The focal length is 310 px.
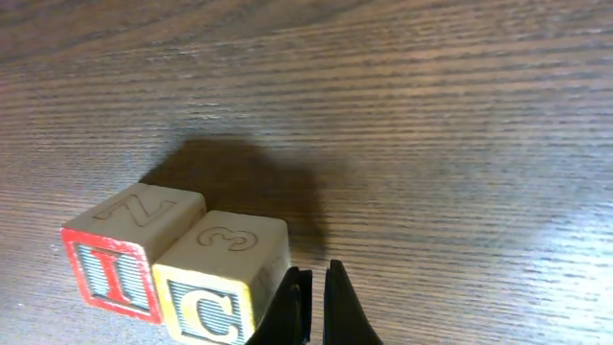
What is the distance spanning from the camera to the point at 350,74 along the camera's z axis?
8.0 centimetres

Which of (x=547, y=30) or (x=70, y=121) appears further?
(x=70, y=121)

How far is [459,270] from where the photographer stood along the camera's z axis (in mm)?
93

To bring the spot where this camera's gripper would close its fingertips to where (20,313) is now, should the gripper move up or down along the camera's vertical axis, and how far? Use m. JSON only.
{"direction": "down", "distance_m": 0.050}

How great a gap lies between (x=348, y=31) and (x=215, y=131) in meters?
0.050

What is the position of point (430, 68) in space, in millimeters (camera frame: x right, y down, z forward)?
(29, -25, 74)

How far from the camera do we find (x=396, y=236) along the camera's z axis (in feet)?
0.309

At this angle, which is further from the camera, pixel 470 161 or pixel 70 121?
pixel 70 121

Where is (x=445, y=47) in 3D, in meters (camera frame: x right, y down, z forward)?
(0.032, -0.029, 0.072)

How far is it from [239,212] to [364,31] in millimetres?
68

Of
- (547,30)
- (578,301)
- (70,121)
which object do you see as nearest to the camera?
(547,30)

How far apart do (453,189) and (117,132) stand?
111 mm

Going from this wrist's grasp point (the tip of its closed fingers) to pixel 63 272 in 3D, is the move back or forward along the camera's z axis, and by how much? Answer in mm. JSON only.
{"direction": "forward", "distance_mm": 58}

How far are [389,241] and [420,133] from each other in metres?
0.035

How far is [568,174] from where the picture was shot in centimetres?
7.5

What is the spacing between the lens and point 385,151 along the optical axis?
0.085 meters

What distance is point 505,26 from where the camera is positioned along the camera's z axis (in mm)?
67

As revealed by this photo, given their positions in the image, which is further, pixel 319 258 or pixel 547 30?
pixel 319 258

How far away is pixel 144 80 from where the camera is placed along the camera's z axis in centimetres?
9.8

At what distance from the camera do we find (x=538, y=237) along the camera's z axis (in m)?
0.082

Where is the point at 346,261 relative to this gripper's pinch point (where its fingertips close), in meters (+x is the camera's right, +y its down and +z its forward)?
(0.014, -0.005, 0.008)

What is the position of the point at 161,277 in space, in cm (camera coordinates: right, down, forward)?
(-4.0, 2.9, 8.5)

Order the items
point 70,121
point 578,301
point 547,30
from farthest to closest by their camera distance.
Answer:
1. point 70,121
2. point 578,301
3. point 547,30

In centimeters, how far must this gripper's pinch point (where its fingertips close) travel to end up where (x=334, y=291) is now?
2.1

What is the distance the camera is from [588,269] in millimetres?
82

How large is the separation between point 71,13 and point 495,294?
0.511 ft

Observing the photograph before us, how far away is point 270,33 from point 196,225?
6.3 centimetres
